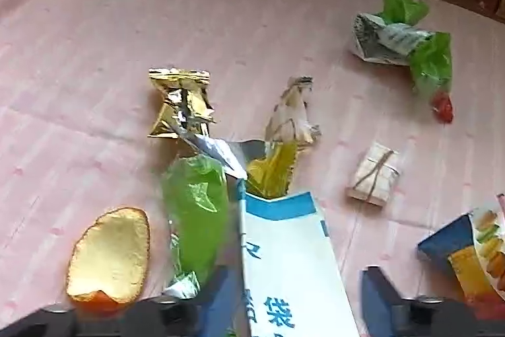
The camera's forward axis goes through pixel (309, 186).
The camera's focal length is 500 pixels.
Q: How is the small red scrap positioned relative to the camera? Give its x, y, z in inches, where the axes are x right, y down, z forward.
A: (4.1, -1.5, 13.9)
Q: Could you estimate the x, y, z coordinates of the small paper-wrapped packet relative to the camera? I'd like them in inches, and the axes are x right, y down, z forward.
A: (1.7, 0.4, 11.5)
